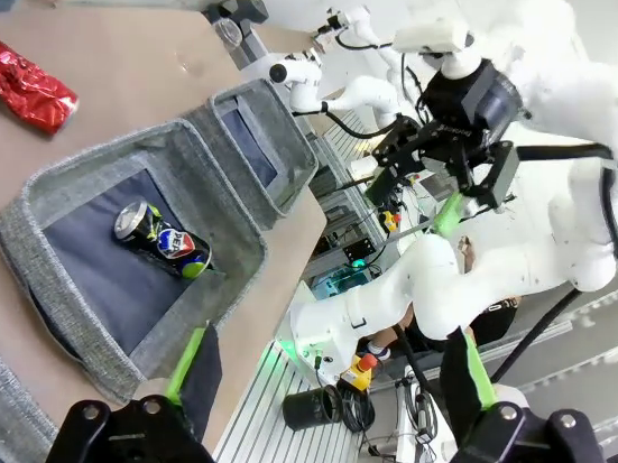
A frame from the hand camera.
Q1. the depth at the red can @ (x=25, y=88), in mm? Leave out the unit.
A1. 330

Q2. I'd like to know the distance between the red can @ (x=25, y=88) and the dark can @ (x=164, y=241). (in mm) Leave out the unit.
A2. 232

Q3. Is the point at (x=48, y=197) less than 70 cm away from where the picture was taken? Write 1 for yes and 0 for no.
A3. 1

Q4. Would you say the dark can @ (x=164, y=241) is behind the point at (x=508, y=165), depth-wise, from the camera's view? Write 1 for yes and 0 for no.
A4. 1

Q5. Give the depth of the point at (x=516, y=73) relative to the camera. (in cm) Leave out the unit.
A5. 35.5

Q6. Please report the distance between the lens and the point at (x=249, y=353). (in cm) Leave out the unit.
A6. 55.7

